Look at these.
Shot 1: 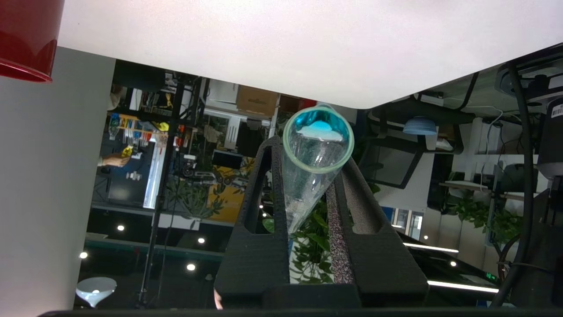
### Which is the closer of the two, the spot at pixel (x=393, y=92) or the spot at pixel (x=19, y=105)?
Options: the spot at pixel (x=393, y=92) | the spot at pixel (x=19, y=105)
the spot at pixel (x=393, y=92)

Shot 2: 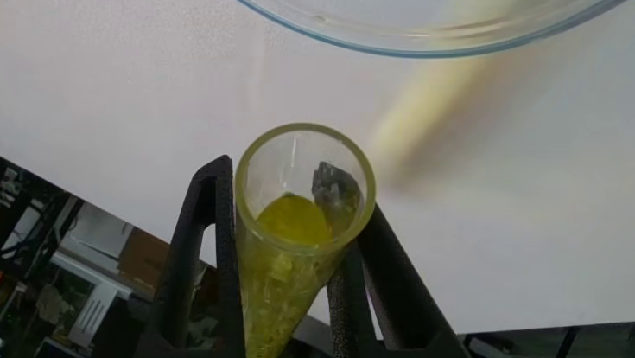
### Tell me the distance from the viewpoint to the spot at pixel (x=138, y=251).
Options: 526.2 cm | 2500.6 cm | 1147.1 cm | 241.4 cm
241.4 cm

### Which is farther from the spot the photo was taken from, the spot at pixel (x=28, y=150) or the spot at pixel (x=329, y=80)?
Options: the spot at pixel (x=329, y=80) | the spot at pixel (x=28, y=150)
the spot at pixel (x=28, y=150)

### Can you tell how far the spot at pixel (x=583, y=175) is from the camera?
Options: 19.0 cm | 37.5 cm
19.0 cm

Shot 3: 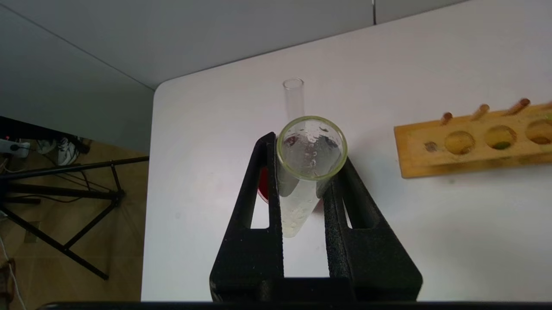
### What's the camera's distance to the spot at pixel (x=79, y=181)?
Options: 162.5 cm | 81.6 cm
162.5 cm

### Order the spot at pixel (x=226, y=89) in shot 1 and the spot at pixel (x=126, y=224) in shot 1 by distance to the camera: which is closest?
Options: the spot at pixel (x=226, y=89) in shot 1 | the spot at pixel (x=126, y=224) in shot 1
the spot at pixel (x=226, y=89) in shot 1

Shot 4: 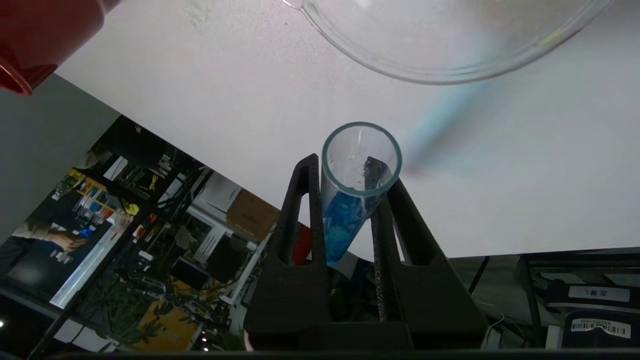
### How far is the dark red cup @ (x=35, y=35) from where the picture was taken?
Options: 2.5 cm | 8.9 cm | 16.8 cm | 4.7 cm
16.8 cm

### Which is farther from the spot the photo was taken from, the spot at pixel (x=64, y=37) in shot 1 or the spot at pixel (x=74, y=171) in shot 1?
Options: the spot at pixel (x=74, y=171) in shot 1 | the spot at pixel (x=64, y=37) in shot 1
the spot at pixel (x=74, y=171) in shot 1

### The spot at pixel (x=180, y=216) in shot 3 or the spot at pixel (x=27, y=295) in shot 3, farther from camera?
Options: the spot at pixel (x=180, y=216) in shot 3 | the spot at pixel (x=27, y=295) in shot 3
the spot at pixel (x=27, y=295) in shot 3

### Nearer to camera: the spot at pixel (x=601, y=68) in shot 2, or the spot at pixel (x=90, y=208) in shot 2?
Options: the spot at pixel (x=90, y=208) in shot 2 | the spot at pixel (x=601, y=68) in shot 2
the spot at pixel (x=601, y=68) in shot 2

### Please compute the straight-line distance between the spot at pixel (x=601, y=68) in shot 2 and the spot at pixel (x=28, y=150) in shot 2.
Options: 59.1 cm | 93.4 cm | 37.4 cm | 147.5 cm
37.4 cm

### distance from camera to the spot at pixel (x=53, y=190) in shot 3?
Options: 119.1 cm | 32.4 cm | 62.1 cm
119.1 cm

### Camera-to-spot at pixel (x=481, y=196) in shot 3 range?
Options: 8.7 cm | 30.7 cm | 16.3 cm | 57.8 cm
30.7 cm

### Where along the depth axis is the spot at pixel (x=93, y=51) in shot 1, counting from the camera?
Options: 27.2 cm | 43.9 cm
43.9 cm

